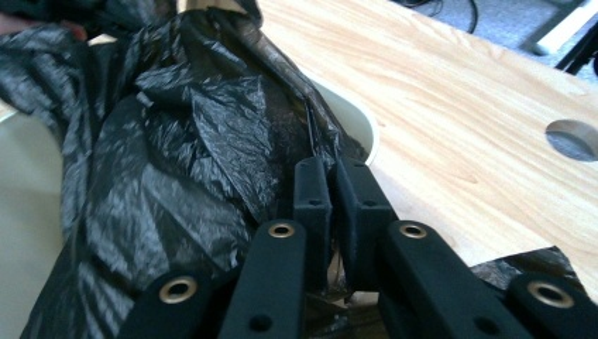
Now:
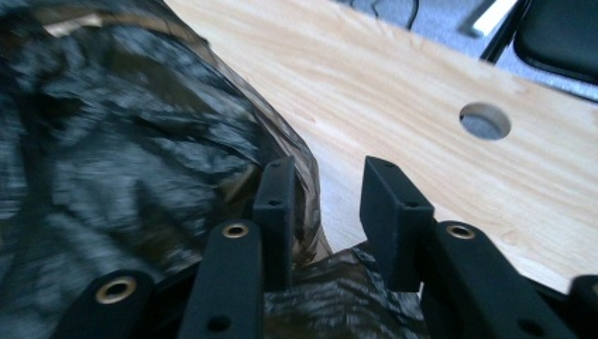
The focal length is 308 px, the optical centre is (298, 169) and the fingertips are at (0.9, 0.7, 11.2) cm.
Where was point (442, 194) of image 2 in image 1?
[526, 214]
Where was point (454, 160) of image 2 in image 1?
[540, 179]
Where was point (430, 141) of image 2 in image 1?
[512, 157]
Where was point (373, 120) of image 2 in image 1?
[447, 130]
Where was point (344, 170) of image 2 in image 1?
[417, 179]
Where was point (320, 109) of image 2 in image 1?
[392, 115]
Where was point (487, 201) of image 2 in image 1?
[580, 227]
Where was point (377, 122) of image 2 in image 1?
[451, 132]
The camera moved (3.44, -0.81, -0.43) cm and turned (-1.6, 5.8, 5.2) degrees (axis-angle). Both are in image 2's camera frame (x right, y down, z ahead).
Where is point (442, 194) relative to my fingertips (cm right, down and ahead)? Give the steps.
Same point in image 1: (526, 214)
Lens distortion: small
Without the rotation = (526, 214) rotated by (1.6, -5.8, -5.2) degrees = (483, 185)
Disparity in x = 483 - 442 = 41 px
Pixels from centre = 483 - 298 = 185 px
Depth = (focal length * move right - pixels from centre * move ahead) / disparity = (308 * 3.44 - 185 * (-0.43)) / 41 = (1059.52 - (-79.55)) / 41 = 1139.07 / 41 = 27.8 cm
Right of the camera = (x - centre x) * depth / focal length = (442 - 298) * 27.8 / 308 = 13.0 cm
Down from the camera = (y - centre y) * depth / focal length = (194 - 169) * 27.8 / 308 = 2.3 cm
From the fingertips = (right, down, depth) - fingertips = (13.0, 2.3, 27.8) - (0.9, 0.7, 11.2) = (12.1, 1.6, 16.6) cm
Between the fingers? no
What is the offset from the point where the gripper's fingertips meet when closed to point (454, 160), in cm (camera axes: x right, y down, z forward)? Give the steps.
Same point in image 1: (540, 179)
Lens distortion: small
Without the rotation = (540, 179) rotated by (1.6, -5.8, -5.2) degrees = (493, 151)
Disparity in x = 493 - 454 = 39 px
Pixels from centre = 493 - 298 = 195 px
Depth = (focal length * move right - pixels from centre * move ahead) / disparity = (308 * 3.44 - 195 * (-0.43)) / 39 = (1059.52 - (-83.85)) / 39 = 1143.37 / 39 = 29.3 cm
Right of the camera = (x - centre x) * depth / focal length = (454 - 298) * 29.3 / 308 = 14.8 cm
Down from the camera = (y - centre y) * depth / focal length = (160 - 169) * 29.3 / 308 = -0.9 cm
From the fingertips = (right, down, depth) - fingertips = (14.8, -0.9, 29.3) - (0.9, 0.7, 11.2) = (13.9, -1.6, 18.1) cm
Between the fingers? no
